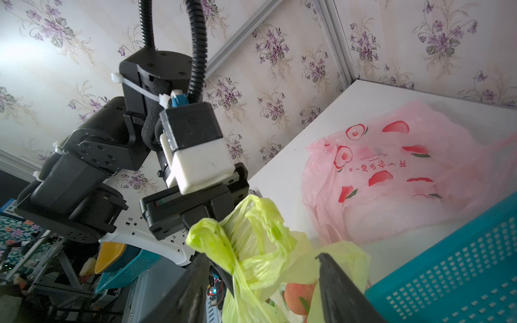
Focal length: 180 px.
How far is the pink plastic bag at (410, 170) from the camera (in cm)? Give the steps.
True size ~ 27.8 cm
Edge pixels: (396, 110), (423, 225)
Apparent size = sqrt((423 - 396)**2 + (225 - 110)**2) = 118 px
Depth = focal length * true size / apparent size = 180 * 27.8 / 118 = 42.4 cm
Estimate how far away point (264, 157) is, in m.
0.824
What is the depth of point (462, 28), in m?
0.380
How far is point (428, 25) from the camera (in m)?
0.425
